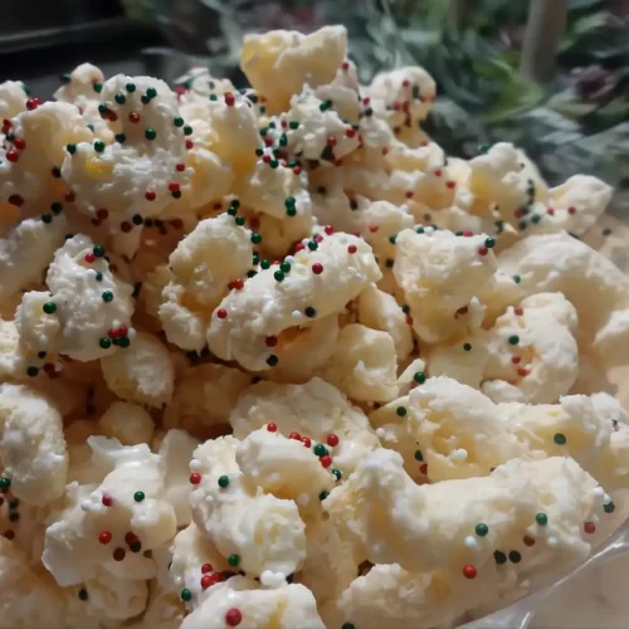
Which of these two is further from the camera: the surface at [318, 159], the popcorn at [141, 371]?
surface at [318, 159]
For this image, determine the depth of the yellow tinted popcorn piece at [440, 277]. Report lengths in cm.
20.6
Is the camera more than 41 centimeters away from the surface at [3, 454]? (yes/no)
No
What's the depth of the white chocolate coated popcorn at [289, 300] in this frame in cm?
19.4
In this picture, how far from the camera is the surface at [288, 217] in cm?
21.5
